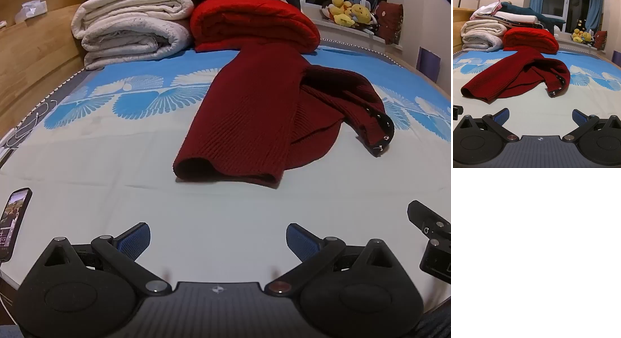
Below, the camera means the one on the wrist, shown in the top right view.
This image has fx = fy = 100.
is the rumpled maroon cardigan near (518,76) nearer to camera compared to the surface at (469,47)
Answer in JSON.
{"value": true}
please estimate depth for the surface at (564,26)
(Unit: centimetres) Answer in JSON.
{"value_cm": 199.0}
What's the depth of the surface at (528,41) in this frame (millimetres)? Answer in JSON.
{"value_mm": 902}
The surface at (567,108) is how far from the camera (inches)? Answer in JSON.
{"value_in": 12.4}
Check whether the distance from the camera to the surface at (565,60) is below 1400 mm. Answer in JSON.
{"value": true}
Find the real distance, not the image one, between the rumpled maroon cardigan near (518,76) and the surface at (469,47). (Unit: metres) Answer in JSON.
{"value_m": 0.960}
